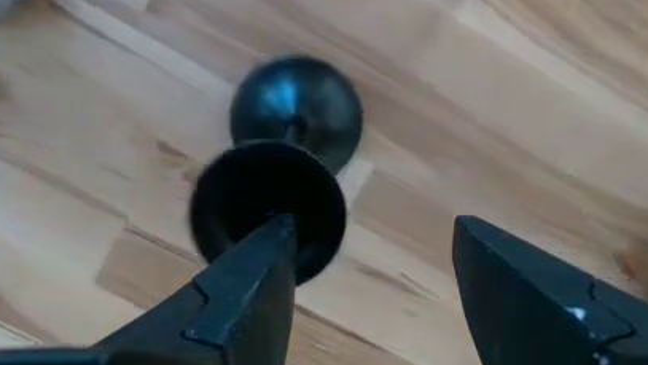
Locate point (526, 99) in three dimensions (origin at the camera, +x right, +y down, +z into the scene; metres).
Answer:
(0.112, -0.046, 0.279)

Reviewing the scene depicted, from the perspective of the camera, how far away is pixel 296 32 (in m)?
0.266

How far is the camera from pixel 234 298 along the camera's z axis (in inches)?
2.74

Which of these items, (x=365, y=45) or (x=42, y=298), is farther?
(x=42, y=298)

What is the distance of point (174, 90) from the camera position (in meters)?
0.269

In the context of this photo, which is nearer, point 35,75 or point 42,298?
point 35,75

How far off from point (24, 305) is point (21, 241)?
0.037 meters

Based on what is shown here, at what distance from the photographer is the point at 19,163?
0.899ft

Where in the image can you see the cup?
(268, 201)

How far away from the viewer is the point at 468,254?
0.097 meters

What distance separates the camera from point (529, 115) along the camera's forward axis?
0.923 ft

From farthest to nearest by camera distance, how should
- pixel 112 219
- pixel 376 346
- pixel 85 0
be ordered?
1. pixel 376 346
2. pixel 112 219
3. pixel 85 0

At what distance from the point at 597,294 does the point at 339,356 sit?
0.253m

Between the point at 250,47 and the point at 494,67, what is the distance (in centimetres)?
13.2

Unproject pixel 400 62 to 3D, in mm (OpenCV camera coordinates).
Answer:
(41, -64, 272)

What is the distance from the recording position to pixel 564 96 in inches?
11.01

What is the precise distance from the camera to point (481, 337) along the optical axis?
0.305 feet

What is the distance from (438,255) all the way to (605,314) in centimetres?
23.4
